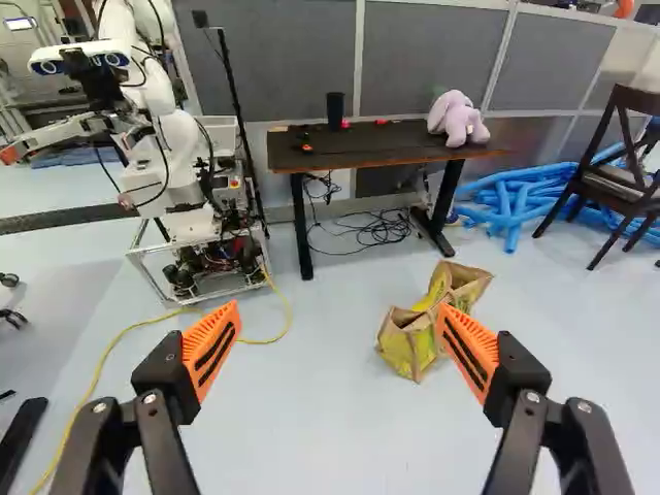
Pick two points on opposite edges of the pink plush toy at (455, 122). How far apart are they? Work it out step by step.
Real size ≈ 26.7 cm
Endpoints: (435, 102), (476, 142)
Size in the image = √((476 - 435)² + (142 - 102)²) = 57 px
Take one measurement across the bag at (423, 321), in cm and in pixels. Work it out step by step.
Real size ≈ 48.5 cm
Endpoints: (395, 369), (458, 264)
Size in the image = √((458 - 395)² + (369 - 264)²) = 122 px
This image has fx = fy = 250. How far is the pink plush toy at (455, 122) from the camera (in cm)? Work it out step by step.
Depth = focal length × real size / size in the image = 250 × 26.7 / 57 = 117.1 cm
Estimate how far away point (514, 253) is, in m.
1.53
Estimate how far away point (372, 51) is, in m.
1.22
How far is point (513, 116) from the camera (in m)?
1.62
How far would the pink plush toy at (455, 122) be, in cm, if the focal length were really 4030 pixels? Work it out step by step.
Depth = focal length × real size / size in the image = 4030 × 26.7 / 57 = 1887.7 cm
